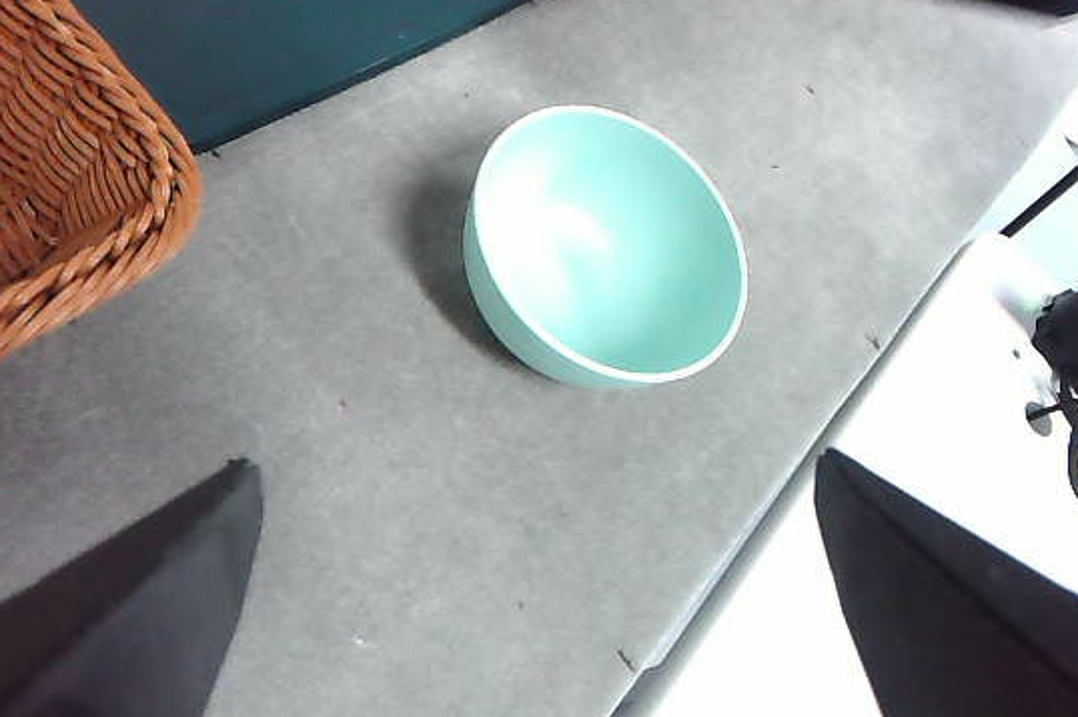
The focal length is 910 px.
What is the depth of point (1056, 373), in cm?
52.0
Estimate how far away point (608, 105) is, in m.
0.466
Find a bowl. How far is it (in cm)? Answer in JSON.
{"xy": [608, 243], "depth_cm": 42.5}
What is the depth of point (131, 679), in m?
0.090
